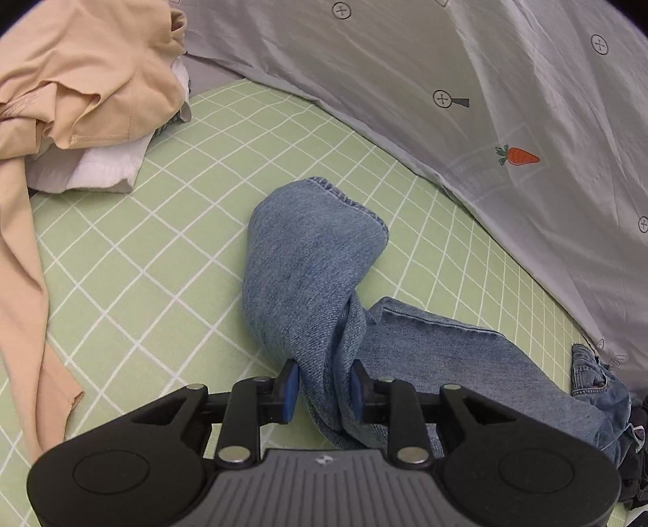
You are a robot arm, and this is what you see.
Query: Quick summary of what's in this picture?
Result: A black gripper with blue-lined jaws is at a pair of blue jeans on a green sheet with white grid lines, with a peach garment to the left and a grey printed cover behind.
Query: Based on this photo, what's the distance between the pale green sheet at column 170, row 260 and point column 233, row 474?
Result: 8.3 inches
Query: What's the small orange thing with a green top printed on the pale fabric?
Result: It's a carrot.
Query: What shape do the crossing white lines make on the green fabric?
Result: They form diamond-like, four-sided cells.
Query: is the grey-white cover at column 466, row 81 behind the pale green sheet at column 170, row 260 depth-wise
Result: yes
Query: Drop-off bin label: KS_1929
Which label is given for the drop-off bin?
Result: KS_1929
